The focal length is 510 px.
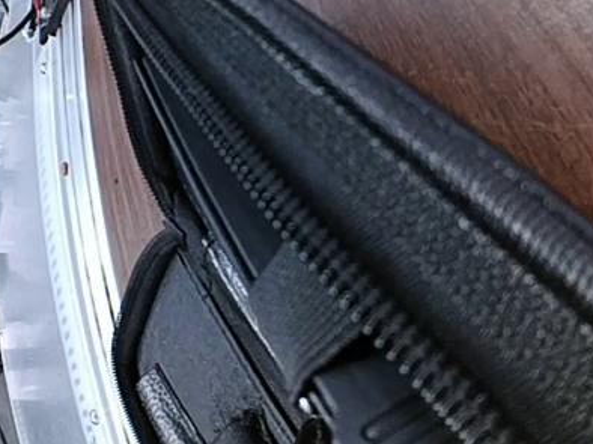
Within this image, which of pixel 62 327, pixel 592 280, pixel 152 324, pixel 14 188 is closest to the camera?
pixel 592 280

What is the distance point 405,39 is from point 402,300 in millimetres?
67

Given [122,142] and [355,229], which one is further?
[122,142]

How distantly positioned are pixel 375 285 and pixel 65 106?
0.333 metres

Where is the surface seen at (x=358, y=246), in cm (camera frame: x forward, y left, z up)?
(8.4, -1.0, -0.4)

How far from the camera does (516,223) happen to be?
6.8 centimetres

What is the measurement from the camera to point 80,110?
0.314 m

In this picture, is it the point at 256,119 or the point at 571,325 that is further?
the point at 256,119

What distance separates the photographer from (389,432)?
79 millimetres

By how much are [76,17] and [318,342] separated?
34.6 cm

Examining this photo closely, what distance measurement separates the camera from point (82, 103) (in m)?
0.312

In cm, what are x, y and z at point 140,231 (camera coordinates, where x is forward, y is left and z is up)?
(23.4, 7.3, -0.5)

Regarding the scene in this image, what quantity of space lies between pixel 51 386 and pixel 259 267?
392mm

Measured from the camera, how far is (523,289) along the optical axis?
6.6 cm

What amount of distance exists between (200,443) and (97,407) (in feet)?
0.511

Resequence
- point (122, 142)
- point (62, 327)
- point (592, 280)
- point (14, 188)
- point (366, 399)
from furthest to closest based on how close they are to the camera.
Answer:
point (14, 188), point (62, 327), point (122, 142), point (366, 399), point (592, 280)

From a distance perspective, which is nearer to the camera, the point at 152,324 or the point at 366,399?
the point at 366,399

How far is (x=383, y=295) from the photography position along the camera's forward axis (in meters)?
0.079

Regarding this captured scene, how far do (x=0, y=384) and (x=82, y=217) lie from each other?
76.6 cm

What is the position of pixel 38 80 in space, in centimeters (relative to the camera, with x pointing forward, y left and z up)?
(42.0, 24.1, 12.4)

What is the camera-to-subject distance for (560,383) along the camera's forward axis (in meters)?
0.061

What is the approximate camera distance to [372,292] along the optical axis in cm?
8.0

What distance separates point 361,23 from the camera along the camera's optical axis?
0.125 metres
